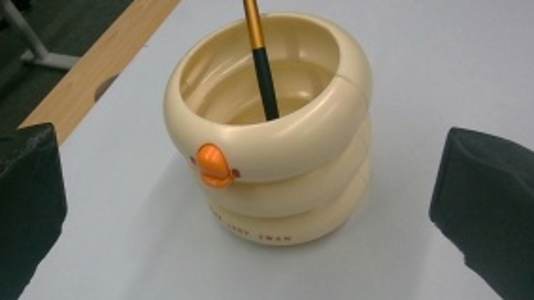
Query: Any idea how wide the cream ringed holder is? Report lengths in centimeters. Roughly is fine.
Result: 12
Query: Let me know the depth of the small orange knob. Report lengths in centimeters. Roughly is fine.
Result: 18
Query: Range to the cream ringed holder? Report lengths in centimeters. Roughly is fine.
Result: 17
